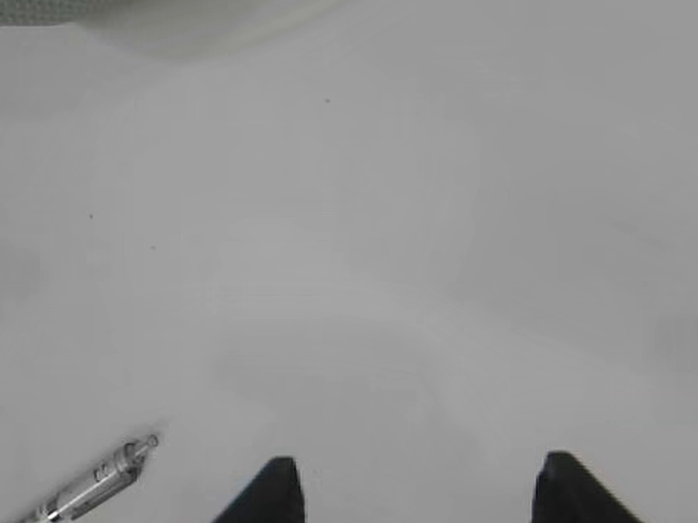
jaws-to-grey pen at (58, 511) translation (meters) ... left 0.157, down 0.139, forward 0.169
